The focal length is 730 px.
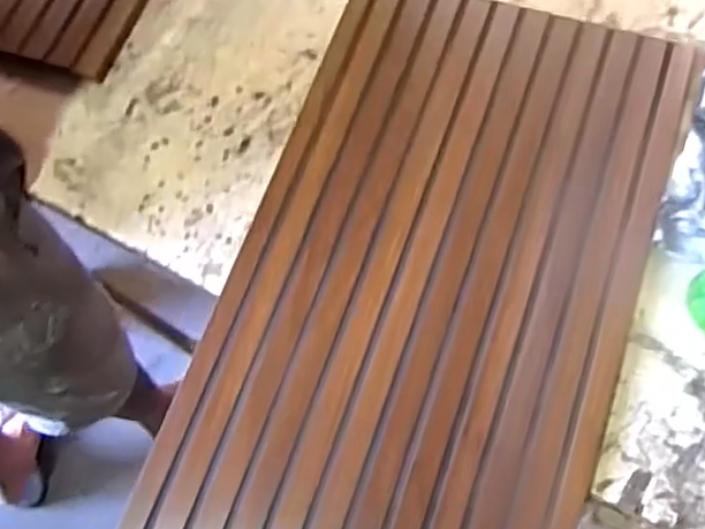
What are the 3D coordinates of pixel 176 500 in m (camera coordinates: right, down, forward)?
(-0.148, 0.202, 0.611)

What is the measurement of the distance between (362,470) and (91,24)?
582 mm

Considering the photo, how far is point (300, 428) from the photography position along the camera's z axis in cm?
63.4

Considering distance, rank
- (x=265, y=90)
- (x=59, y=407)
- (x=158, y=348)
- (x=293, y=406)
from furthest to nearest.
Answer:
(x=158, y=348)
(x=59, y=407)
(x=265, y=90)
(x=293, y=406)

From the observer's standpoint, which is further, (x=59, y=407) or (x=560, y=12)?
(x=59, y=407)

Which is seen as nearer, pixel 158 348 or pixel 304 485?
pixel 304 485

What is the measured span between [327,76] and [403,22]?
0.103 metres

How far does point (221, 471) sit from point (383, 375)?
0.163m

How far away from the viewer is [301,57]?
83.3cm

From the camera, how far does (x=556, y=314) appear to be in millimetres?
653

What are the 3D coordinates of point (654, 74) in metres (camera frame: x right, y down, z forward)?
(0.312, -0.191, 0.755)

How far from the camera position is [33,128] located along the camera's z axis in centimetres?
84.0

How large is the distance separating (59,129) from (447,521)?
0.567m

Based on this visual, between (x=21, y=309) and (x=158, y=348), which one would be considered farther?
(x=158, y=348)

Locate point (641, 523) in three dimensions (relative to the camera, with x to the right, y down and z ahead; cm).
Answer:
(25.1, 22.5, 58.6)

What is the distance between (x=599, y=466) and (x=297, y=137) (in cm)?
43.7

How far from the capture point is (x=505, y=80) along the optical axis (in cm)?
77.8

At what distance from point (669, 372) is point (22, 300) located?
68.1 centimetres

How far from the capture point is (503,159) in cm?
73.8

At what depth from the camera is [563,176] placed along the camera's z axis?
71.9cm

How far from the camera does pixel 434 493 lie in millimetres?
596

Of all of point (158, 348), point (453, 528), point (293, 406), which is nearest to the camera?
point (453, 528)

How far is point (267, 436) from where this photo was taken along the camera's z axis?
63.3cm
